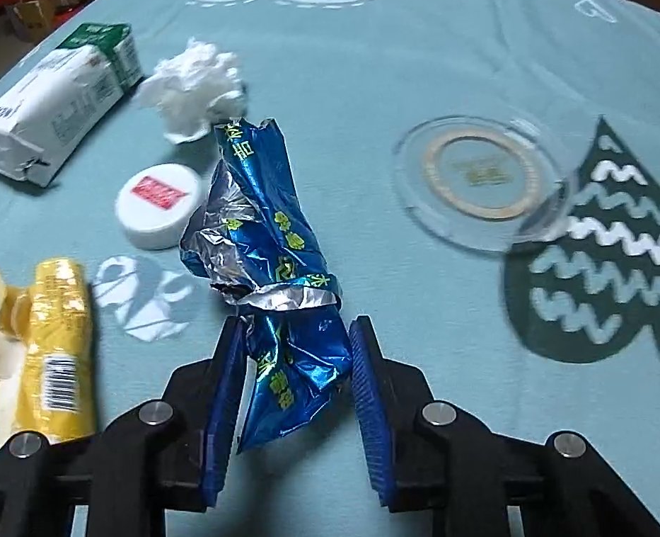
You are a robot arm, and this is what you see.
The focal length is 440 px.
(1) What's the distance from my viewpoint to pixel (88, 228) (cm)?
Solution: Approximately 17.6 centimetres.
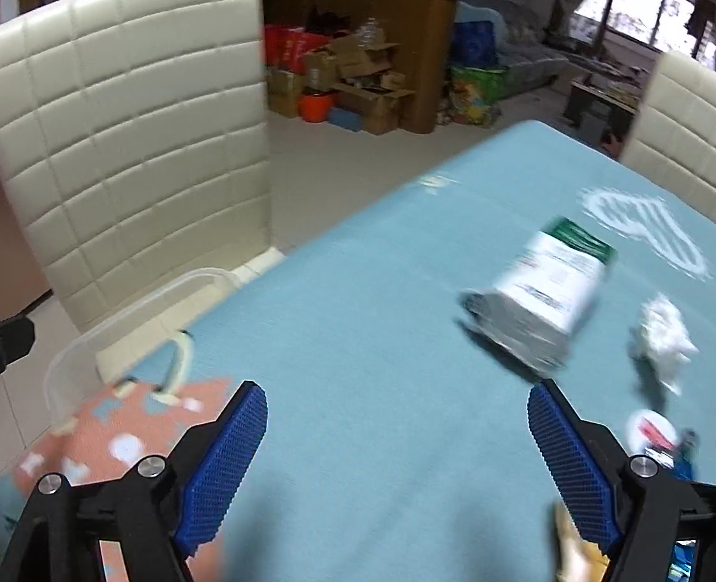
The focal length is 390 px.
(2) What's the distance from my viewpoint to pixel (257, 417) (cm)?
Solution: Approximately 10.7 centimetres.
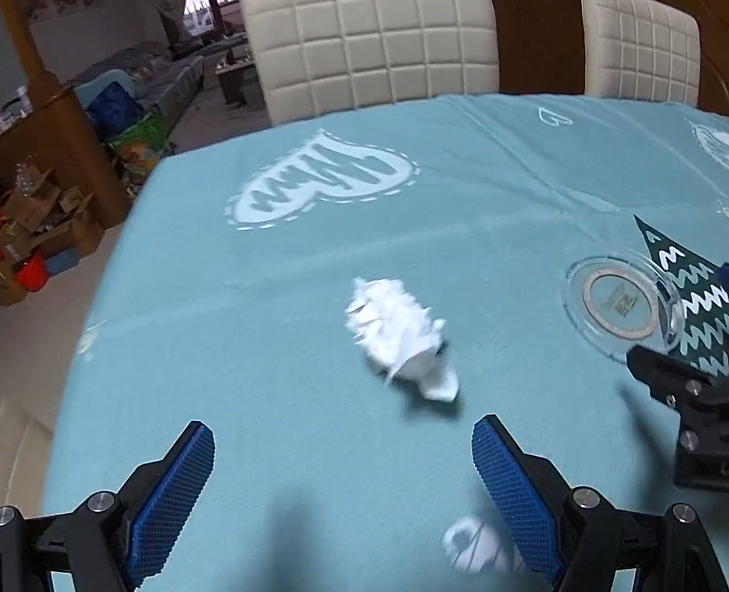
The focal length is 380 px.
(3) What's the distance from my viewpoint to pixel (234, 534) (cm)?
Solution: Approximately 14.1 centimetres.
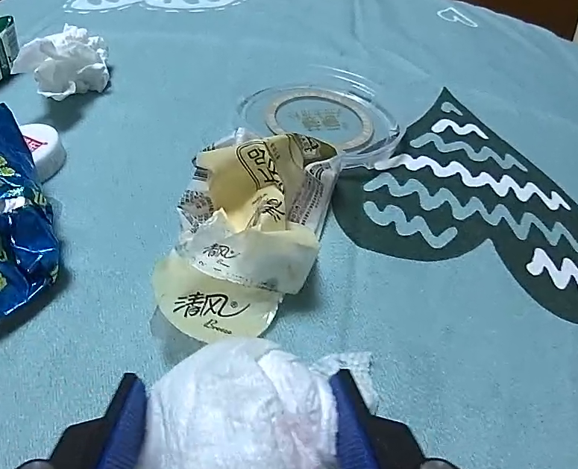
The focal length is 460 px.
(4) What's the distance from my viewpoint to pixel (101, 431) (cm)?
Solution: Approximately 8.3 centimetres.
